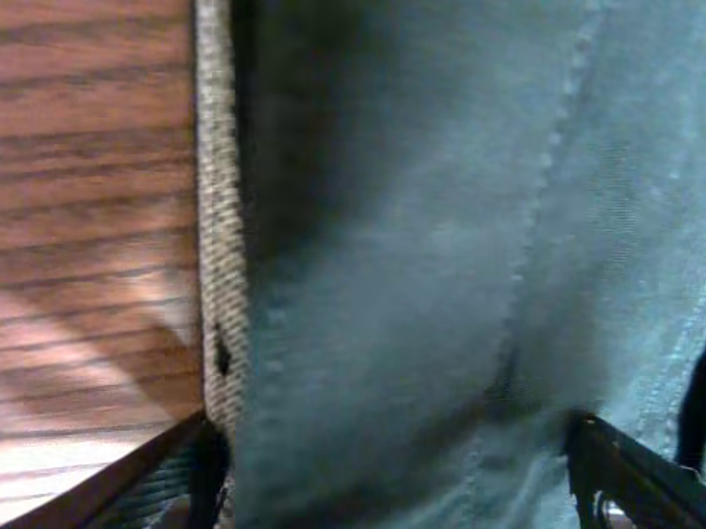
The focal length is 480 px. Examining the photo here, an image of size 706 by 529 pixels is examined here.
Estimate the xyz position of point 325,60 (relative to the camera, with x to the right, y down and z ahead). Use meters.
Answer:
(-0.004, -0.029, 0.069)

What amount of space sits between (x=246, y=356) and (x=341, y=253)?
24mm

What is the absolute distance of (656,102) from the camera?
78 mm

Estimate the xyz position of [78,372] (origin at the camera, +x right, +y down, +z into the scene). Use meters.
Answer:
(-0.047, 0.019, 0.087)

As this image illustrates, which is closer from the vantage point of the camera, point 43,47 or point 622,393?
point 43,47

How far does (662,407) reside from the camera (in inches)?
4.28

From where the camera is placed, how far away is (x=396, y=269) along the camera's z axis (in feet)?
0.277

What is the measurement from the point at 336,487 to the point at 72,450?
0.166 ft

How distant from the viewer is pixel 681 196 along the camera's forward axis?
86 mm

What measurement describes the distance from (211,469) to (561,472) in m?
0.079

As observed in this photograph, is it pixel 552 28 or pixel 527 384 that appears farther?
pixel 527 384

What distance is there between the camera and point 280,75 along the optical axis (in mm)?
68

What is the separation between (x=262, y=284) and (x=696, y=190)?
3.28 inches

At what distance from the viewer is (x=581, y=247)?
88mm

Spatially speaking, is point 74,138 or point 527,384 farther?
point 527,384

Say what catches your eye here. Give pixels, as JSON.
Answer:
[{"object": "pale woven band", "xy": [219, 221]}]

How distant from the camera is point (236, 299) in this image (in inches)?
3.16

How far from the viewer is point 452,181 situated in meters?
0.080
